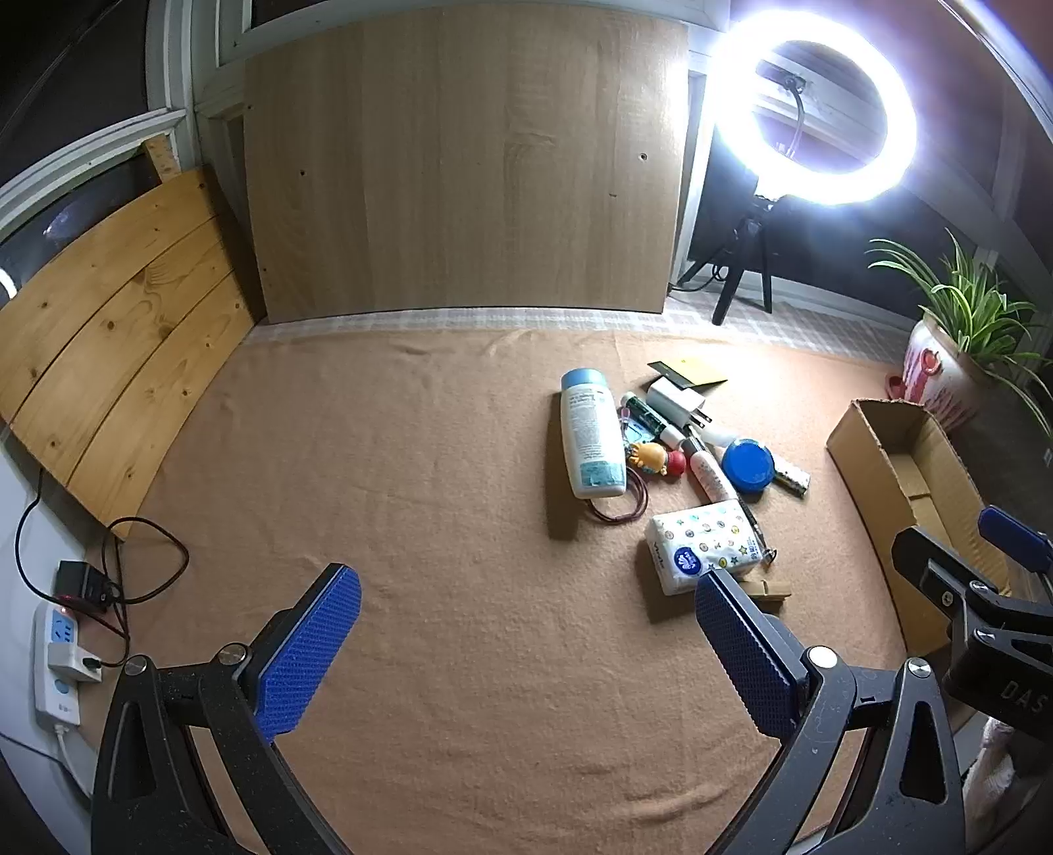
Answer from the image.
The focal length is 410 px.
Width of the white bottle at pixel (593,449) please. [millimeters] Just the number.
45

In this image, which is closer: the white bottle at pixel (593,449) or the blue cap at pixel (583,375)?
white bottle

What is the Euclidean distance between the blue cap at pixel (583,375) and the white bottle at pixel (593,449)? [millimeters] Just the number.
95

